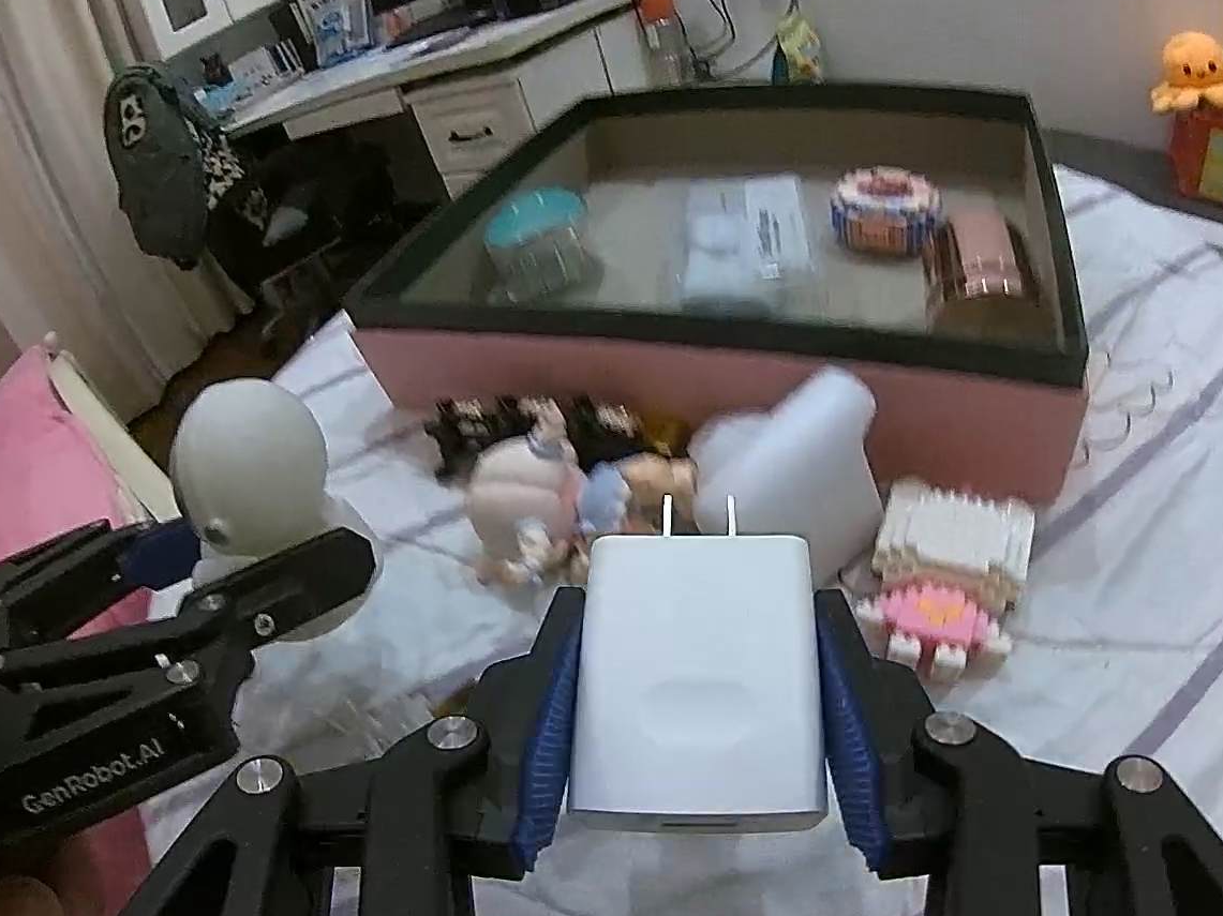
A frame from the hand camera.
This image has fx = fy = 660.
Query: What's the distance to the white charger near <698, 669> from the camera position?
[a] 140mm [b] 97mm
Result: [b]
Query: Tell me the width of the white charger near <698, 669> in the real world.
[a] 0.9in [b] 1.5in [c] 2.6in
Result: [b]
